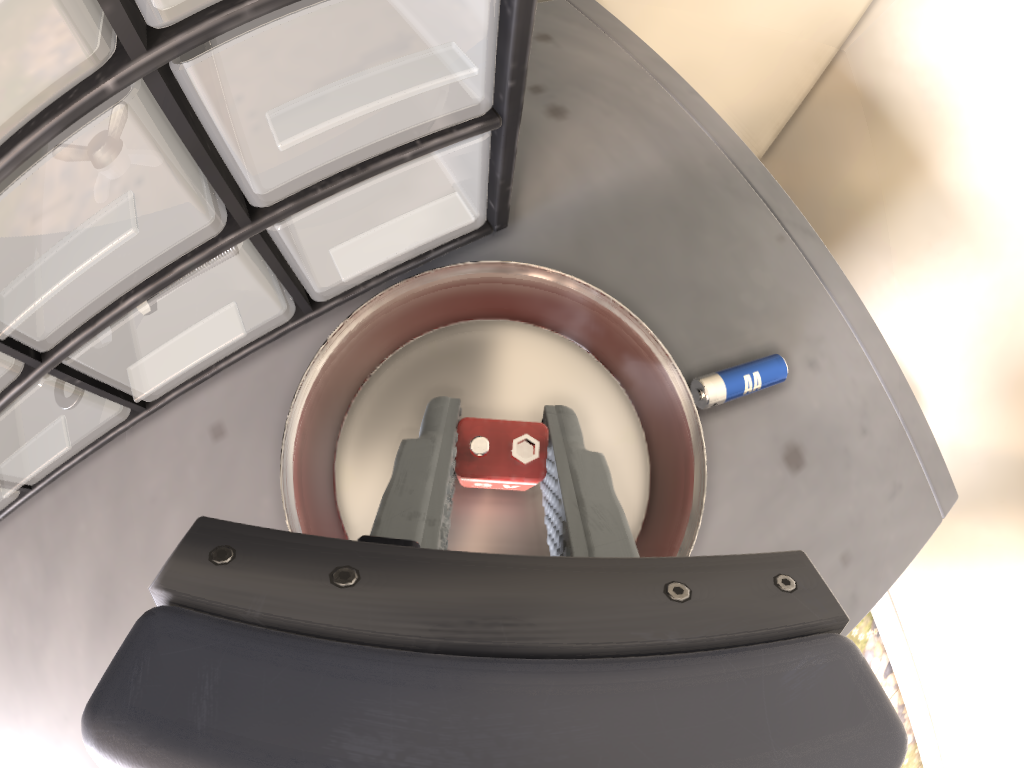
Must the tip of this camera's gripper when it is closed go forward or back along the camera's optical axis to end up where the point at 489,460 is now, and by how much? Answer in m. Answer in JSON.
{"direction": "back", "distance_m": 0.025}

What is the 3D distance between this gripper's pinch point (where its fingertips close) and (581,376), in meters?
0.054

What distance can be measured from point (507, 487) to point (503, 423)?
34 mm

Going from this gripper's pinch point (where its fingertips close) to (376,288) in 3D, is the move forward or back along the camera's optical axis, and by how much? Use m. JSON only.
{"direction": "forward", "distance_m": 0.056}

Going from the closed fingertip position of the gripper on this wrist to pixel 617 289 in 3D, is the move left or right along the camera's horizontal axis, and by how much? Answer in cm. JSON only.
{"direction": "right", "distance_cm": 5.4}

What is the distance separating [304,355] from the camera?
0.208 meters

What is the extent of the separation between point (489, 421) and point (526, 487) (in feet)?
0.105

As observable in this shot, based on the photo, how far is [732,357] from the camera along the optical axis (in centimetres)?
22.4

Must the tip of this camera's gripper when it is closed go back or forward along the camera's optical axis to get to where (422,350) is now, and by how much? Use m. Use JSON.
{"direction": "forward", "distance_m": 0.037}

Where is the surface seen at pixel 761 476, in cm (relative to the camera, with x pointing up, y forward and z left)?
(-4.4, 20.9, -11.8)

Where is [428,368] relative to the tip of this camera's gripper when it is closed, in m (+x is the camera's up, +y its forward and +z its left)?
(0.021, 0.036, 0.030)

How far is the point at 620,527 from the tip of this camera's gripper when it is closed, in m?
0.069

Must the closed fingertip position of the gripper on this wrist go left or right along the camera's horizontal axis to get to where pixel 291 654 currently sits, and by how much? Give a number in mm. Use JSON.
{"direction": "left", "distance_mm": 23}

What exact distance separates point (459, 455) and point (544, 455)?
2.4cm

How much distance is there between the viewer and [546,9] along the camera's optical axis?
0.953 ft

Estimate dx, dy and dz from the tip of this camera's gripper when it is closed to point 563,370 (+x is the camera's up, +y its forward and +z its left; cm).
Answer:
(2.0, 4.0, -2.5)

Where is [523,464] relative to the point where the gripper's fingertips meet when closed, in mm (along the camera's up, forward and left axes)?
(-8, -26, -7)

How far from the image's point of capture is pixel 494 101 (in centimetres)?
15.6

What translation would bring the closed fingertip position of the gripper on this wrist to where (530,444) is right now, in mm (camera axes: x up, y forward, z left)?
(-3, -24, -9)

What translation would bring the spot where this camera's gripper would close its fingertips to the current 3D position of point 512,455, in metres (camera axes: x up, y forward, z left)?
(-0.005, -0.028, -0.004)
